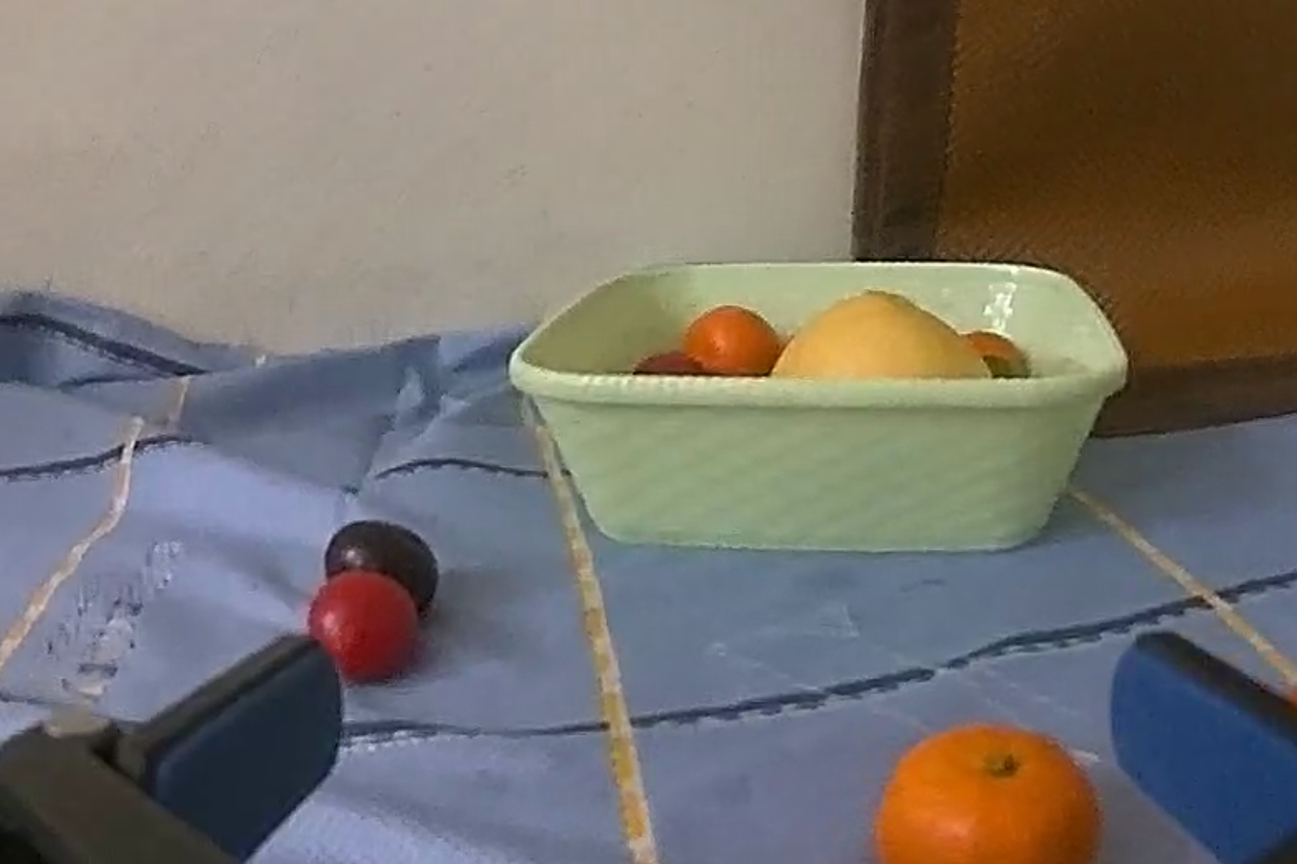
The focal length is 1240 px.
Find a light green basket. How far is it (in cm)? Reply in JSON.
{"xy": [679, 460], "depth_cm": 32.7}
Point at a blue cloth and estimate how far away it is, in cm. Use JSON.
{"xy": [47, 504], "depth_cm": 35.7}
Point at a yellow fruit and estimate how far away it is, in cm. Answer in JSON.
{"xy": [873, 332], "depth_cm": 33.4}
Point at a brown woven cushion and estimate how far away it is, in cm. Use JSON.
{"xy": [1157, 12], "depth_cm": 52.9}
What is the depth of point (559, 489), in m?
0.383
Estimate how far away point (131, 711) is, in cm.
24.5
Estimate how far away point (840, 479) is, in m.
0.323
